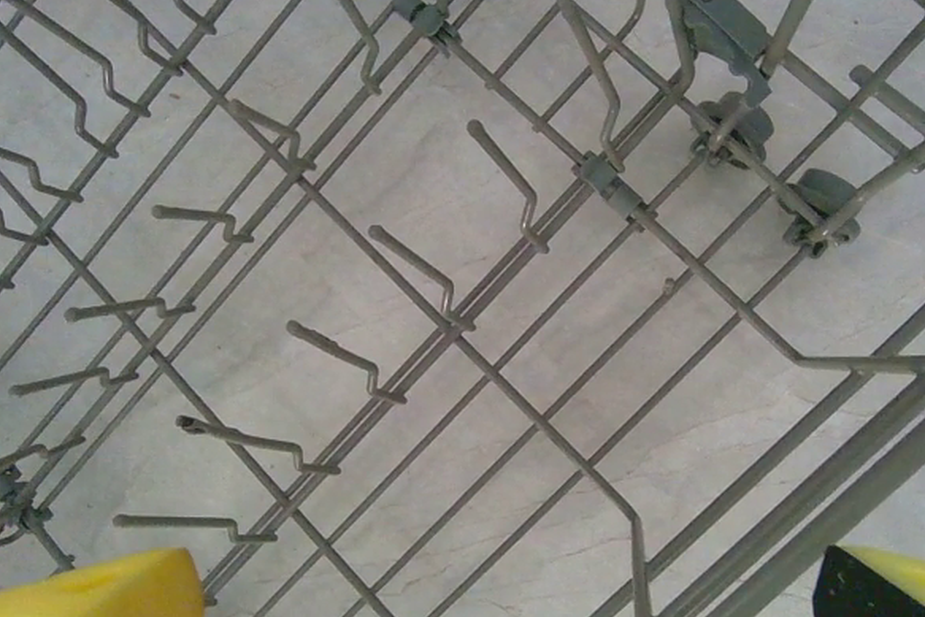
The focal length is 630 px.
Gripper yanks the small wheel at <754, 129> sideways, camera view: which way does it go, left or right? left
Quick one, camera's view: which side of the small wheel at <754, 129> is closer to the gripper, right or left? left
